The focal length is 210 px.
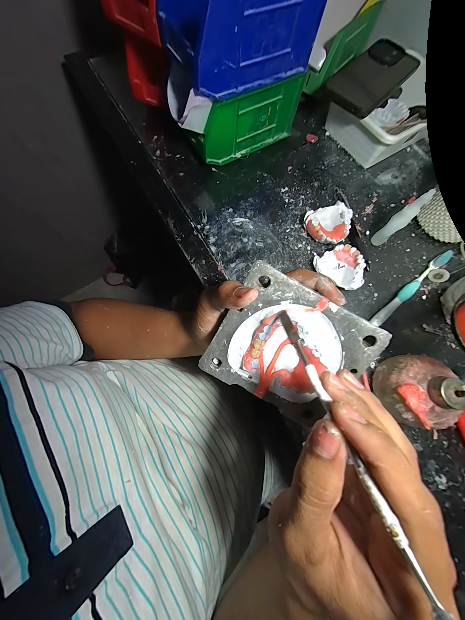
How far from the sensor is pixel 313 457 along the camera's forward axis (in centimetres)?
11.6

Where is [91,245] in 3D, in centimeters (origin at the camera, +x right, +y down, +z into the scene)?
(-57.1, -26.1, 87.1)

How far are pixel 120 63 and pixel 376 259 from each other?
57.3 cm

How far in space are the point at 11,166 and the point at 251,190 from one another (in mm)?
676

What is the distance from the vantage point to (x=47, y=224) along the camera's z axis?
2.431 ft

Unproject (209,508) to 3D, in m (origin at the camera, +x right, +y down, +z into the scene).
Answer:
(-0.024, 0.214, 0.232)

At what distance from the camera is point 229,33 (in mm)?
217

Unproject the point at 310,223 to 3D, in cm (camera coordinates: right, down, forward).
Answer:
(11.1, -12.3, 30.5)

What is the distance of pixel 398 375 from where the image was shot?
0.760 ft

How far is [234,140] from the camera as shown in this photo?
0.33 m

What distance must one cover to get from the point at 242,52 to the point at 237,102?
1.71 inches

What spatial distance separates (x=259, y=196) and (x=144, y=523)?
408 mm

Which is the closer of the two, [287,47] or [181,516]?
[181,516]

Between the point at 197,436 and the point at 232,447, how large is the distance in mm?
47

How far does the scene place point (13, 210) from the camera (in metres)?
0.67

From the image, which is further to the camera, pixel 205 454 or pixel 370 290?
pixel 370 290

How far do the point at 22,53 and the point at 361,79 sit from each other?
60.4 centimetres

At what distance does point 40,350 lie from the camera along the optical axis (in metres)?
0.24

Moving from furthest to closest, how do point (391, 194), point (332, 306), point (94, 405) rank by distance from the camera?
point (391, 194), point (94, 405), point (332, 306)

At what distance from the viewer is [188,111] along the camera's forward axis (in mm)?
266

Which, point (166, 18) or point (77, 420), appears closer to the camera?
point (77, 420)

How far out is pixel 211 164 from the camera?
0.34 meters

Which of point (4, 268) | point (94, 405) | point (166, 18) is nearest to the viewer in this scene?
point (94, 405)
